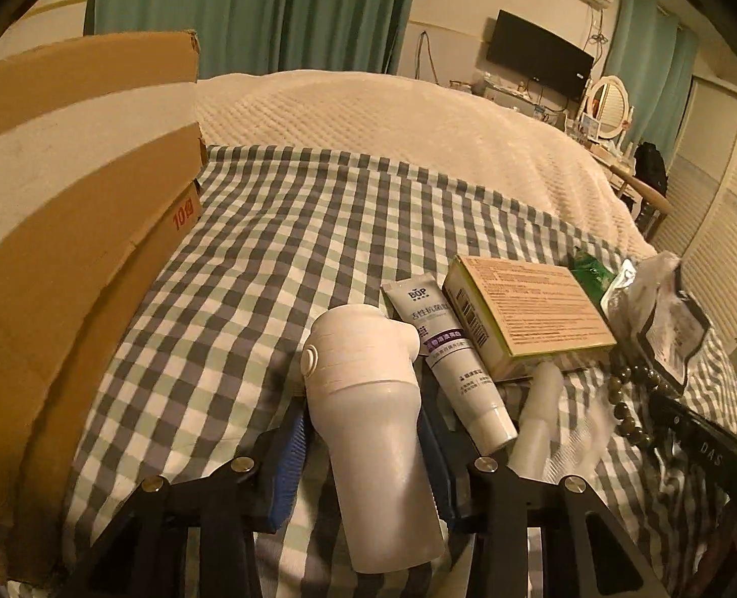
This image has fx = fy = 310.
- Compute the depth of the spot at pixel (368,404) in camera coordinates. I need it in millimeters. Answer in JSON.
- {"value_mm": 86}
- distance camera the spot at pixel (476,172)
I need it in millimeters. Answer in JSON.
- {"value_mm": 270}
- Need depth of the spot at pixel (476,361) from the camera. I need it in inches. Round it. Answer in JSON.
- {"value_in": 5}
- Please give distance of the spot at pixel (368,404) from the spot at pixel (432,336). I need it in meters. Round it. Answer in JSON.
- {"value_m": 0.07}
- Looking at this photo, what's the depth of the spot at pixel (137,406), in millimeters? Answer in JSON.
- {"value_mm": 91}
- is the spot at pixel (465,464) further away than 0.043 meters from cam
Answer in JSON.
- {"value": true}
